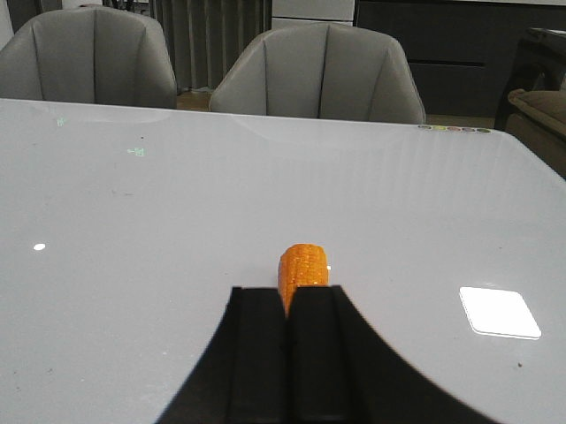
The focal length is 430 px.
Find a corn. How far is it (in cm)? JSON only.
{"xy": [303, 267], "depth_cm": 35.7}
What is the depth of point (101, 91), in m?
1.197
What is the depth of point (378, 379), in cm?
7.4
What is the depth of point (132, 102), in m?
1.163
